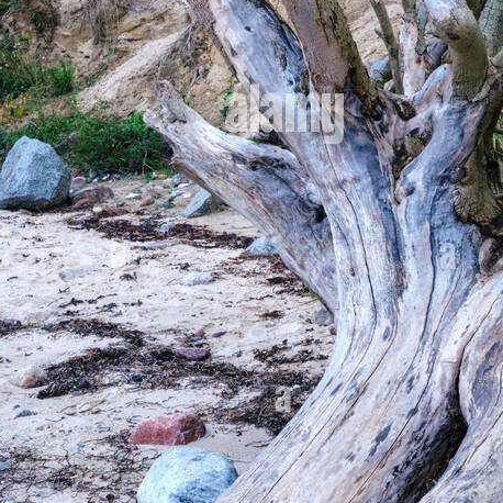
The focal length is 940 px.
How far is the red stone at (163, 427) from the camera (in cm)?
299.4
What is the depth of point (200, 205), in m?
6.691
